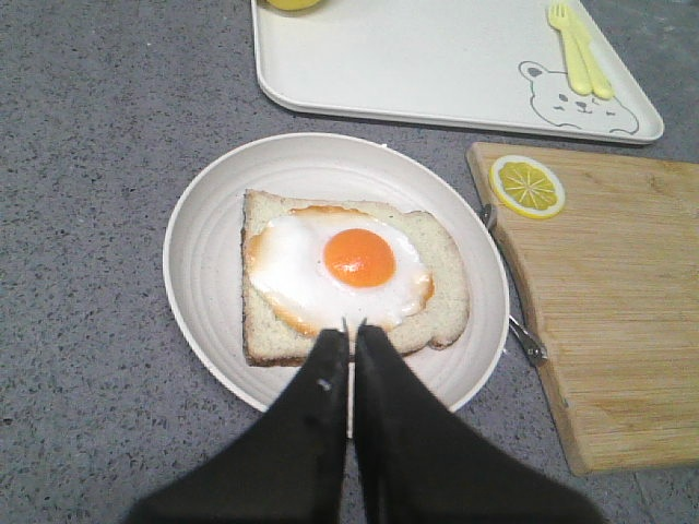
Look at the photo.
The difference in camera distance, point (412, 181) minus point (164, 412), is 10.8 cm.
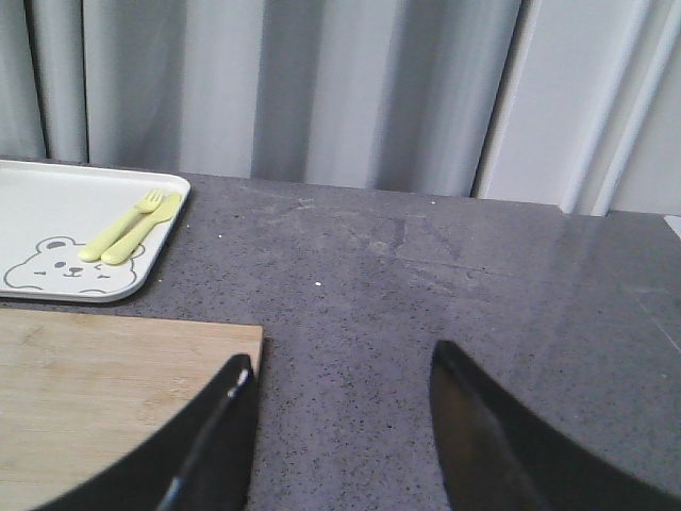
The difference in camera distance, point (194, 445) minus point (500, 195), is -67.5 cm.
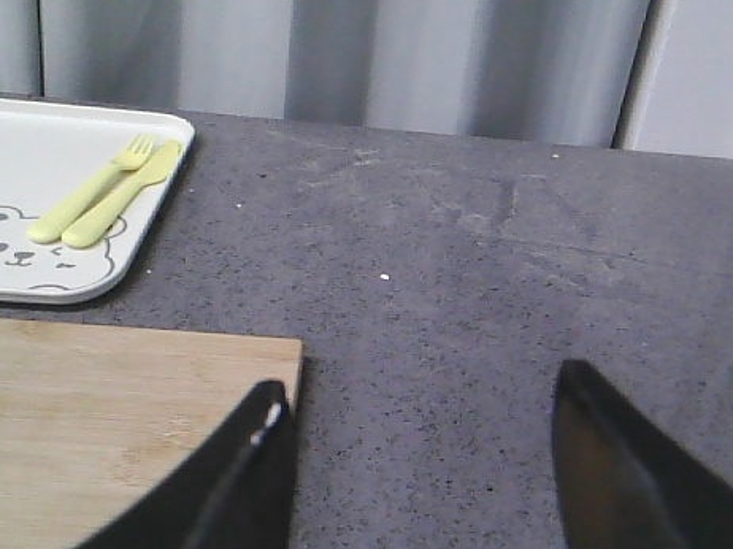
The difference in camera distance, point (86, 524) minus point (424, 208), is -27.3 cm.
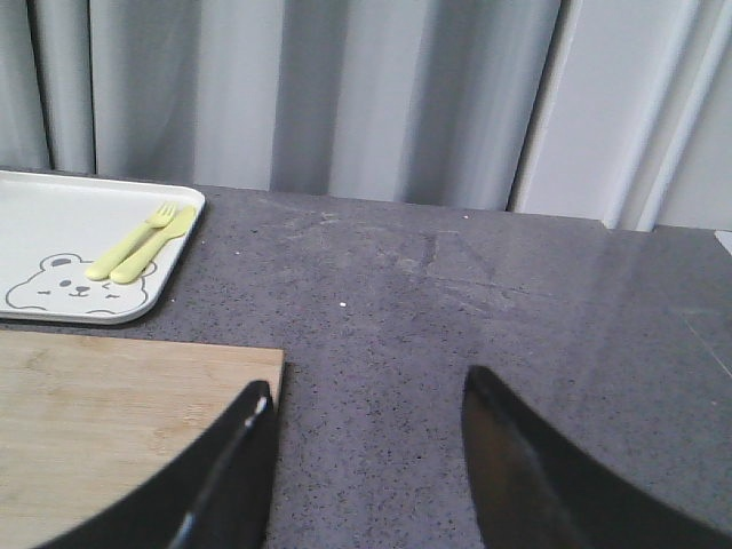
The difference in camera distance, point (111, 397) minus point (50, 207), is -24.3 cm.
